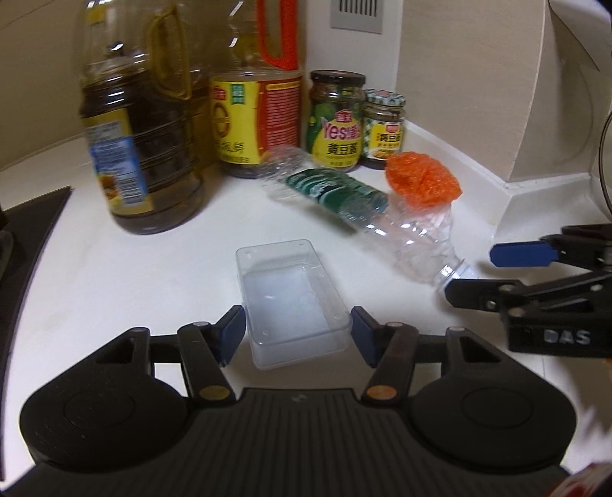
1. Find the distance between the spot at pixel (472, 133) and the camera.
About 26.4 cm
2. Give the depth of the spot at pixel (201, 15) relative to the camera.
About 23.5 cm
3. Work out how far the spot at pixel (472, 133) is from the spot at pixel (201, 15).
About 33.9 cm
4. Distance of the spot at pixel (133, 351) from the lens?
About 7.7 cm
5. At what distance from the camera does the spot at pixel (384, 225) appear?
About 20.5 cm
